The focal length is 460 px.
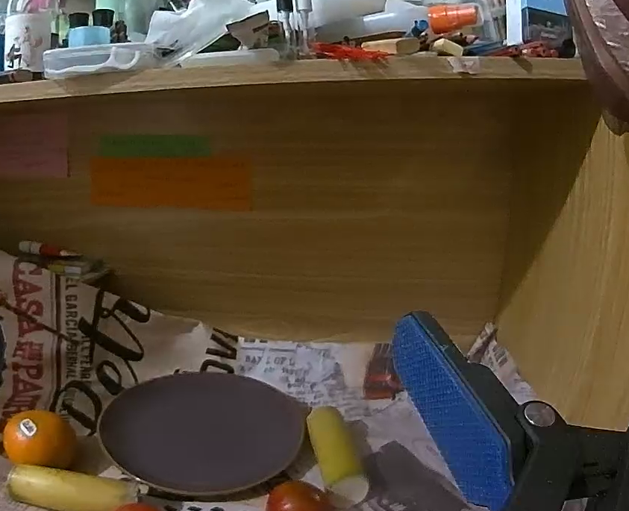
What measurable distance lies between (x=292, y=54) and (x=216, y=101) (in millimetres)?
231

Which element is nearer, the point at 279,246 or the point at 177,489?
the point at 177,489

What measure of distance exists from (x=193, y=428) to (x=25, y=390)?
0.209 metres

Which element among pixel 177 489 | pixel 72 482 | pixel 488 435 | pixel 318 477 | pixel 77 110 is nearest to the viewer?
pixel 488 435

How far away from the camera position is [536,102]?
42.8cm

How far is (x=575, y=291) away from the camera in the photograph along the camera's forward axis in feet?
1.200

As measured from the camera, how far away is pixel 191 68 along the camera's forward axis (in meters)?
0.288

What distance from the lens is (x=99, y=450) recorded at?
380mm

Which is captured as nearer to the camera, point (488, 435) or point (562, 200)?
point (488, 435)

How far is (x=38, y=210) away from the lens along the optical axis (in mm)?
540

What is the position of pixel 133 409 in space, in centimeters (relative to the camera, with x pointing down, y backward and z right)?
(16.5, -43.4, -17.8)

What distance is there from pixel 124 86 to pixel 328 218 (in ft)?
0.988

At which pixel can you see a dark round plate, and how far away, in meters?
[200, 431], 0.429 meters

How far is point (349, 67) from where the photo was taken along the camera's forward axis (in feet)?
0.943

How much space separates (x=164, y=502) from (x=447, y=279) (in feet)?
1.307

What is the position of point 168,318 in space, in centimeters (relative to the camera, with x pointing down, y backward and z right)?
(7.7, -51.6, -16.7)

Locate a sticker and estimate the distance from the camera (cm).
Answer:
[27, 427], 31.8 cm

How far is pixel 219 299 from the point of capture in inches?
22.48

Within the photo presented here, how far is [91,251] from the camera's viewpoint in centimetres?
55.5
